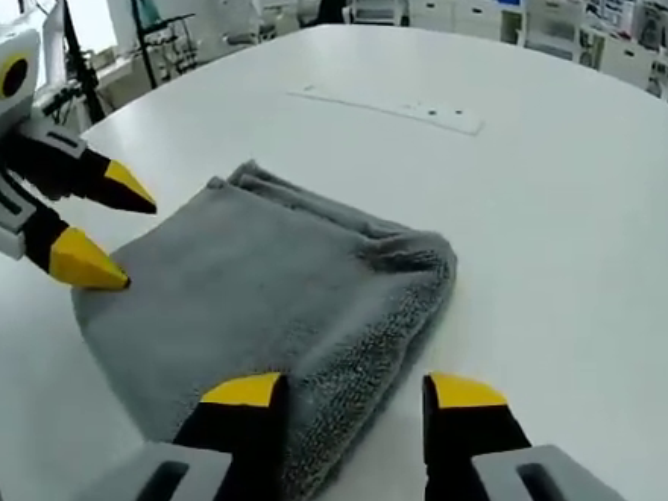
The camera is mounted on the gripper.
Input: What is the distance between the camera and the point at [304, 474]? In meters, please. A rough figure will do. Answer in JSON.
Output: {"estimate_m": 0.10}
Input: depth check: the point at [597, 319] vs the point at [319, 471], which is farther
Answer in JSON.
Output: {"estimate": "point at [597, 319]"}
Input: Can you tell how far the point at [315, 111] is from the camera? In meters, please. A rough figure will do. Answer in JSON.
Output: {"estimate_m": 0.37}
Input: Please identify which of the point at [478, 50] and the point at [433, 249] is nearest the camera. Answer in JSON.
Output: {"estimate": "point at [433, 249]"}
